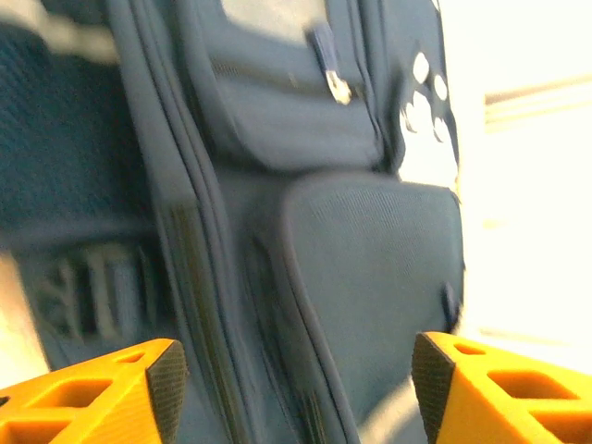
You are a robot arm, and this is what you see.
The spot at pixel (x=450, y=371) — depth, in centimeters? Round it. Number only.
7
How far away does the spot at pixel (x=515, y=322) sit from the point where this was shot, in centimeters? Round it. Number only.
71
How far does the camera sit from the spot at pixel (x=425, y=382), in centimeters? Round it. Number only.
9
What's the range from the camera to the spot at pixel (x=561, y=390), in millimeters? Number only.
63
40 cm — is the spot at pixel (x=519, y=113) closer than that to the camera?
No.
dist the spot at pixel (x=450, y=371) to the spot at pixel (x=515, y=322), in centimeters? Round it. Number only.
77
